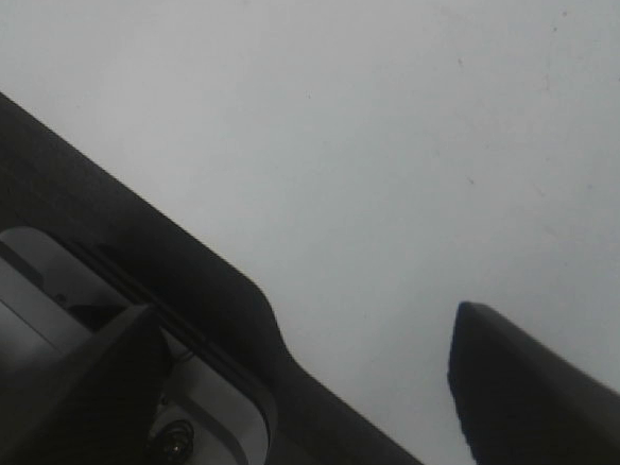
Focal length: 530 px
How far is point [103, 356] away from point [399, 256]? (Unit: cm) Answer in JSON. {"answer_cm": 27.2}
From this vantage point, how far off is point [556, 44]? (Unit: cm) Answer in JSON. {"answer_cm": 35.1}
At what distance from the camera does point [534, 398] appear? (Unit: cm) Answer in JSON. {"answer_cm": 8.7}
Need to know if point [103, 356] is further from the camera than point [101, 76]. Answer in JSON. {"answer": false}
Are the camera and point [604, 174] separated by more than 22 centimeters? Answer in JSON. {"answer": true}
